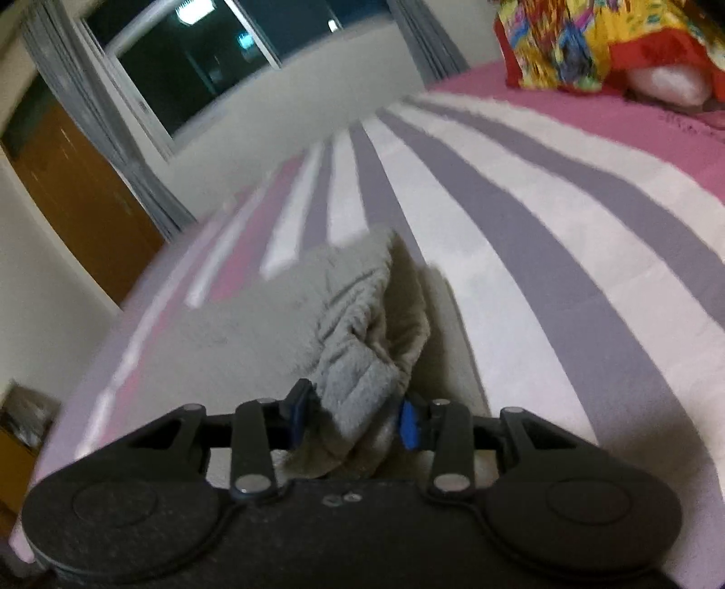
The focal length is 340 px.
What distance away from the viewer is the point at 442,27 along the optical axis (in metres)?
1.34

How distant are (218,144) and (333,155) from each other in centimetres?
126.2

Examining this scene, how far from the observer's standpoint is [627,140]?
0.27 metres

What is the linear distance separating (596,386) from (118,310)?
2883 millimetres

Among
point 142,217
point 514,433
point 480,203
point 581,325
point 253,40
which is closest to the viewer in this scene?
point 514,433

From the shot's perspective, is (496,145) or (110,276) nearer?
(496,145)

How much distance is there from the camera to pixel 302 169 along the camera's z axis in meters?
0.90

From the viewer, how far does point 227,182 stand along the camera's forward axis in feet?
5.95

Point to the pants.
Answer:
(362, 344)

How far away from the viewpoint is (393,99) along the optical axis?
5.343 ft

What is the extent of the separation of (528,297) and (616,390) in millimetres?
94

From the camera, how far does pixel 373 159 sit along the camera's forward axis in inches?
24.13

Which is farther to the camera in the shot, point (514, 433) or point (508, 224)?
point (508, 224)

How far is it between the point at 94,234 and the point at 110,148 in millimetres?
715

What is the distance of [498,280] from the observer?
9.43 inches

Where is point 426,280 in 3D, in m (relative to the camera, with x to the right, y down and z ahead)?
(0.054, -0.022, 0.273)

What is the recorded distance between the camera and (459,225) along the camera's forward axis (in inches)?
12.34

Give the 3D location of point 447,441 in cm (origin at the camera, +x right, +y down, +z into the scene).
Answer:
(2.1, 3.2, 7.5)
